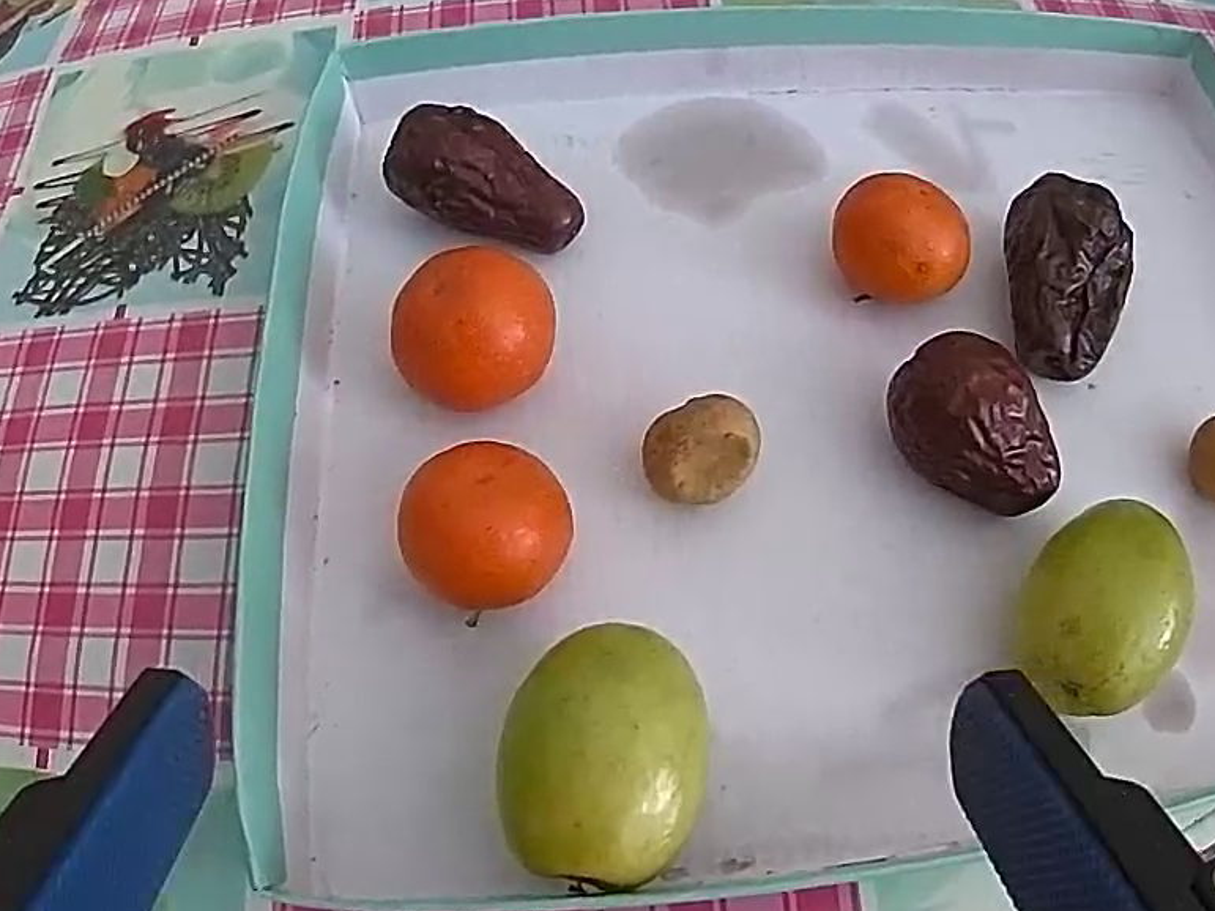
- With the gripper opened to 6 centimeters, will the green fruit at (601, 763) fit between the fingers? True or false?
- true
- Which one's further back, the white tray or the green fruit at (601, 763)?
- the white tray
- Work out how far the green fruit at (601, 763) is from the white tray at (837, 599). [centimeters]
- around 7.4 centimeters
